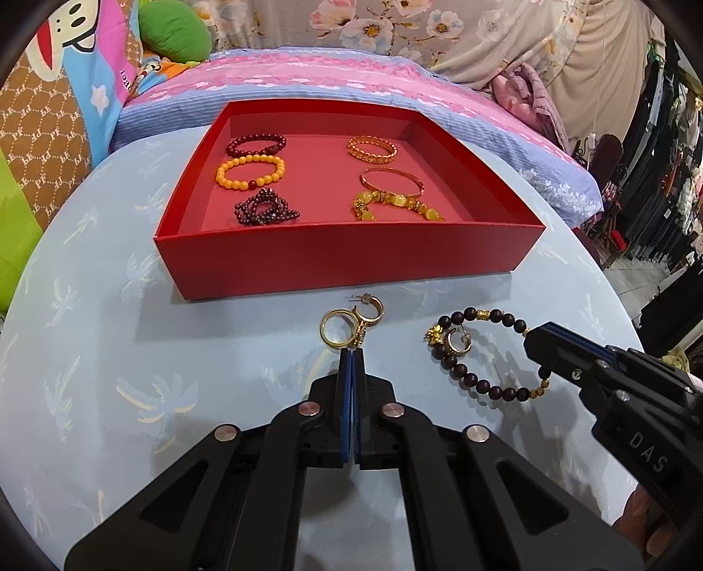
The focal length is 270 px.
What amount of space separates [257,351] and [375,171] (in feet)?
0.680

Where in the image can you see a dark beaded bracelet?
(487,355)

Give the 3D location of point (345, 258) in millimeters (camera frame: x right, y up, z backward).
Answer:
(-3, 13, -135)

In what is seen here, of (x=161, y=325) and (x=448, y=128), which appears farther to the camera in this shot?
(x=448, y=128)

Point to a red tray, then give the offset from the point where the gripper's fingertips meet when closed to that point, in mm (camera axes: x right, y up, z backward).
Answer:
(347, 259), offset (-2, 48, -5)

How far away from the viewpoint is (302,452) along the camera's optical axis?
0.207ft

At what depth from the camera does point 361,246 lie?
130 millimetres

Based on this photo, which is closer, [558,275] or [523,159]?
[558,275]

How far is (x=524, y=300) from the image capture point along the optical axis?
0.588ft

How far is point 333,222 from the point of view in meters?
0.115

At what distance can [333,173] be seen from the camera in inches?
9.34

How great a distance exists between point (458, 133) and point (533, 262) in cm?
33.8

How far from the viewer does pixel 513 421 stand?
121mm

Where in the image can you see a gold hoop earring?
[371,309]

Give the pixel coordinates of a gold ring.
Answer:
(336, 329)

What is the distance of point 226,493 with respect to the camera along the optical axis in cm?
4.6

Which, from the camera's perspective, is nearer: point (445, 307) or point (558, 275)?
point (445, 307)

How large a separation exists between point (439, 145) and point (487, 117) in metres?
0.441

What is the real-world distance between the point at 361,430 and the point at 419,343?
0.268ft

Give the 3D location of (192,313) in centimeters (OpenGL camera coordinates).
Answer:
(-8.8, -1.6, -13.2)

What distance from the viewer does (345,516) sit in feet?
0.279
